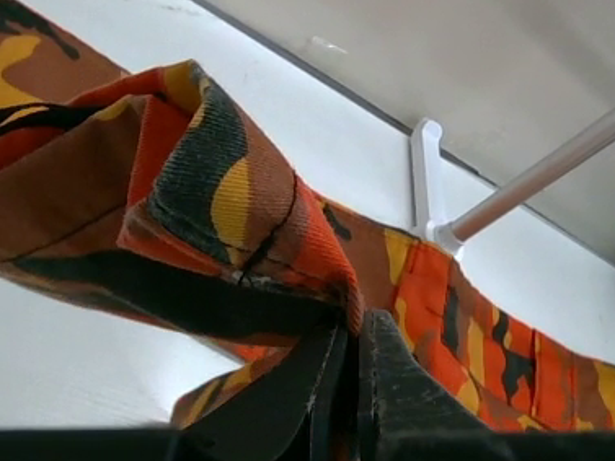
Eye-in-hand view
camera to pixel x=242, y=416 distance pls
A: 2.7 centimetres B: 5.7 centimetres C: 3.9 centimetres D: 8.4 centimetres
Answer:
D: 8.4 centimetres
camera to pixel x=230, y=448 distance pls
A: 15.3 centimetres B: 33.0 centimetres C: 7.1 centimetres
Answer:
C: 7.1 centimetres
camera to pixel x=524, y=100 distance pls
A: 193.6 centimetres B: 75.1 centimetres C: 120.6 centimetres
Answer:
B: 75.1 centimetres
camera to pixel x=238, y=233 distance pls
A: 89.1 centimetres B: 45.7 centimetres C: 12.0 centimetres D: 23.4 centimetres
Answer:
C: 12.0 centimetres
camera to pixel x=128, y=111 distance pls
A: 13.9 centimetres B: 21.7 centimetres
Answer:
A: 13.9 centimetres
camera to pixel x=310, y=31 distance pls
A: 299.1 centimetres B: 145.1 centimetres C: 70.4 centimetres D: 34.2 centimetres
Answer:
C: 70.4 centimetres
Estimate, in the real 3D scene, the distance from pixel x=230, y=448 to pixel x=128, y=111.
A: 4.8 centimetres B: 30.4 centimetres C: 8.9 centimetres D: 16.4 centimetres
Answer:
C: 8.9 centimetres
